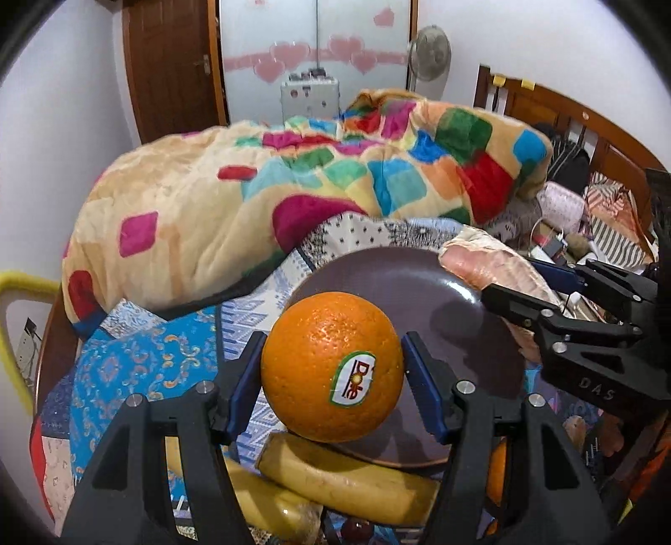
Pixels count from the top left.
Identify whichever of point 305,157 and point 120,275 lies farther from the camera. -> In terms of distance to the camera, between point 305,157 and point 120,275 the larger belongs to point 305,157.
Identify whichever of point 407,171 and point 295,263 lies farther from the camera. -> In terms of distance to the camera, between point 407,171 and point 295,263 the larger belongs to point 407,171.
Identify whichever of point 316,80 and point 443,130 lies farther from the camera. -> In terms of distance to the camera, between point 316,80 and point 443,130 the larger belongs to point 316,80.
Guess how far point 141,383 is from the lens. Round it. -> Point 141,383 appears at a camera distance of 16 cm.
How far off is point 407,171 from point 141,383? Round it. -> The 3D distance between point 141,383 and point 407,171 comes to 55 cm.
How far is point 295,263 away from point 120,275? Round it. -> The actual distance between point 295,263 and point 120,275 is close to 33 cm.
